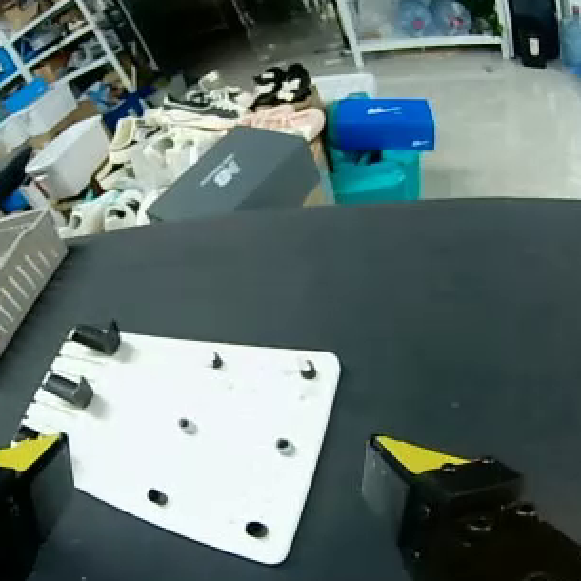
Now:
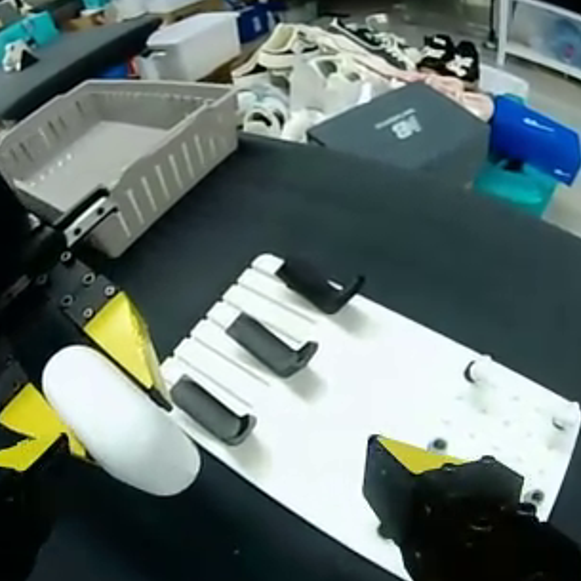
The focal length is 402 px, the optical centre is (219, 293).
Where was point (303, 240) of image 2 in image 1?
[106, 307]
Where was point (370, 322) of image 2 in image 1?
[136, 350]
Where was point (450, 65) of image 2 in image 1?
[280, 94]
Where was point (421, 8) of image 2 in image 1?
[285, 41]
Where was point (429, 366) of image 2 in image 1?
[182, 366]
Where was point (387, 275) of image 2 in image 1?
[159, 310]
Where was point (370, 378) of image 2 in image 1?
[140, 390]
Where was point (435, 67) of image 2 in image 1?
[268, 102]
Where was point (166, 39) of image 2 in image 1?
[43, 162]
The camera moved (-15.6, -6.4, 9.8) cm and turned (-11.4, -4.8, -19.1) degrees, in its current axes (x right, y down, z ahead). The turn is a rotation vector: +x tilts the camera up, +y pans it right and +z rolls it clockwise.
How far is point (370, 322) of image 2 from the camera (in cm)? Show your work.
In image 1: (136, 350)
Lens distortion: too large to triangulate
Depth: about 28.2 cm
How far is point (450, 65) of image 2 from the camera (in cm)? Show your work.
In image 1: (280, 94)
Lens distortion: too large to triangulate
Depth: about 88.5 cm
